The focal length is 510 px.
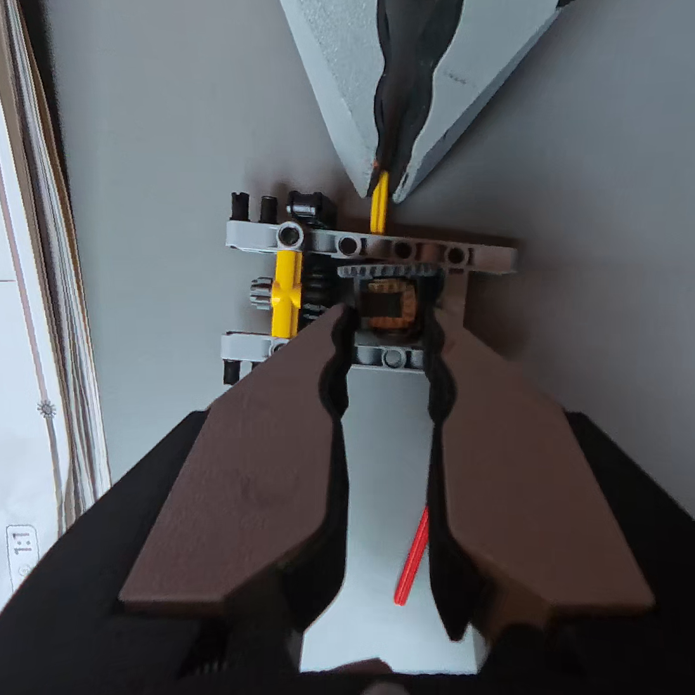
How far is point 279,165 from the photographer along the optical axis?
0.162 metres

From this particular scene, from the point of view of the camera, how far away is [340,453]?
0.290ft

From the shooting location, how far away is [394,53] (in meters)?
0.154

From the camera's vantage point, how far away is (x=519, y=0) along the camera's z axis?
0.343 ft

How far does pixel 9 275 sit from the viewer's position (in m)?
0.164

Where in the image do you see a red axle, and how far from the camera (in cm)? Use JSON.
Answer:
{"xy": [411, 559], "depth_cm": 17.1}

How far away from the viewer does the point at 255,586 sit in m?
0.066

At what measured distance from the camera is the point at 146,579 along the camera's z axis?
68 millimetres

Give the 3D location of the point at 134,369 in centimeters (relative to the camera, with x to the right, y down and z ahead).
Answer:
(-6.9, 0.7, 17.6)

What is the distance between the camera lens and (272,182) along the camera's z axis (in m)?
0.163

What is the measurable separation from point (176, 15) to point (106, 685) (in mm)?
170

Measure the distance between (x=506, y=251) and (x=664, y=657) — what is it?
11.6 centimetres

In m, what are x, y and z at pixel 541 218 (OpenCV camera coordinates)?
(0.061, -0.040, 0.155)

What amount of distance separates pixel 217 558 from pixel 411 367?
9.6 cm
